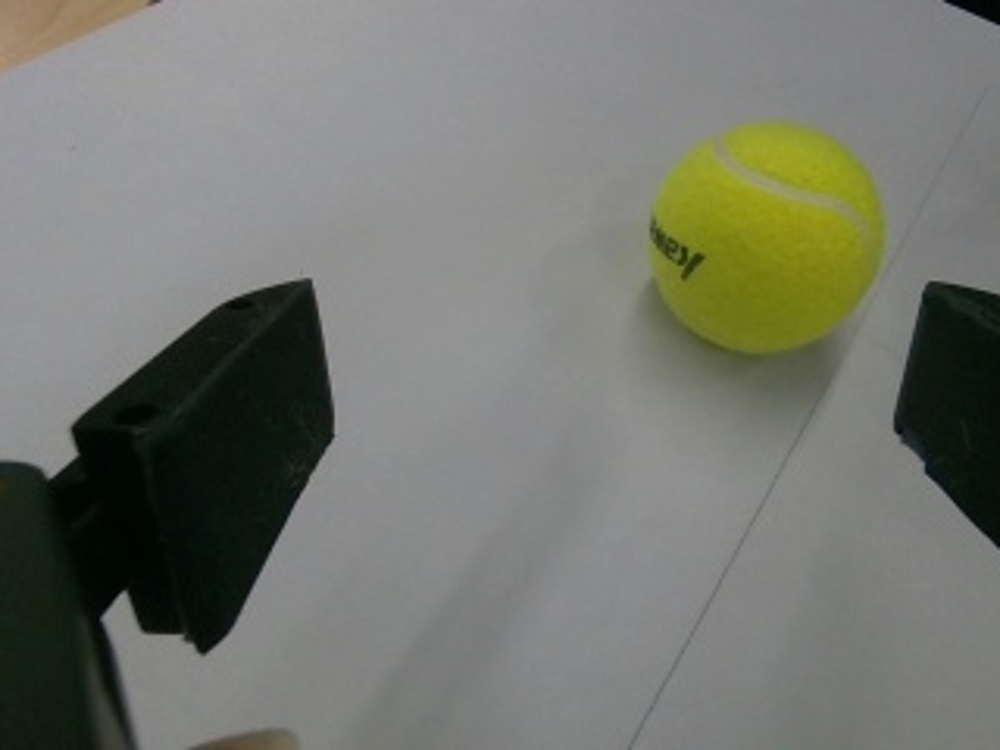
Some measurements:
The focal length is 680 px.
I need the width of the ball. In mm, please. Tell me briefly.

Maybe 62 mm.

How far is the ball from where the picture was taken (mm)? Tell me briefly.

Its depth is about 171 mm.

